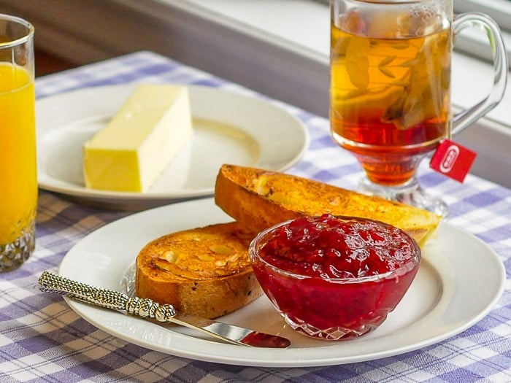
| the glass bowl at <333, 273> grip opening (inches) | 2.9 |
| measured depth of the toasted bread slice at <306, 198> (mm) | 705 |
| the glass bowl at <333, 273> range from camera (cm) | 58.8 |
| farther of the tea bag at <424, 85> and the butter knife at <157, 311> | tea bag |
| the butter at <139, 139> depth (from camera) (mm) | 791 |
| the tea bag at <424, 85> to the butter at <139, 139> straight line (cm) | 17.8 |
